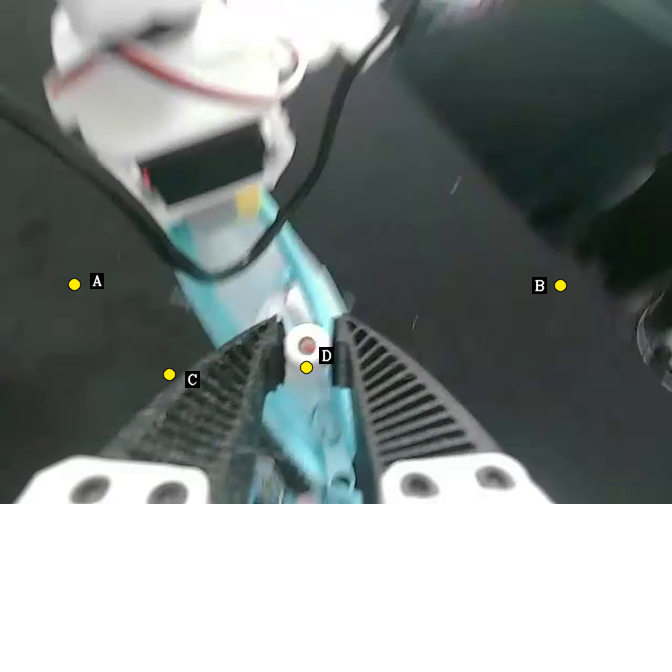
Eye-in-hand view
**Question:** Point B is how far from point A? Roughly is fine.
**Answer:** 0.42 m

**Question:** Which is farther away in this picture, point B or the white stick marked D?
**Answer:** Point B

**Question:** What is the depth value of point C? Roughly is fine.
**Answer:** 0.30 m

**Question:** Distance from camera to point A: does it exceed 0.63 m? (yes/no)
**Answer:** No

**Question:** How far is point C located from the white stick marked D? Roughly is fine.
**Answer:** 0.20 m

